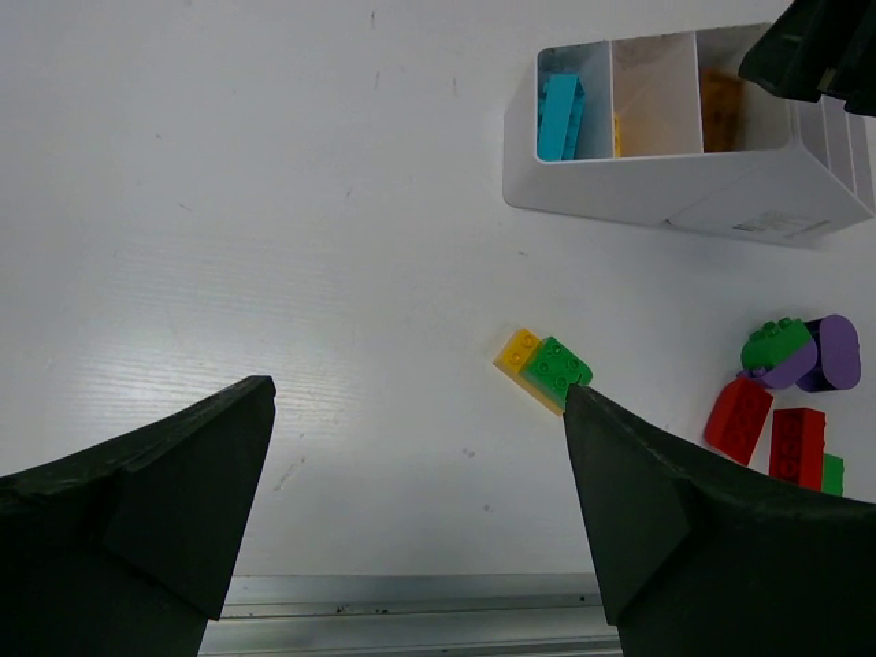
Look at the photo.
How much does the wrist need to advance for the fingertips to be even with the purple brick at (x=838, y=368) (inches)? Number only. 7
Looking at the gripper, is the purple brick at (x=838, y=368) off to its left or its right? right
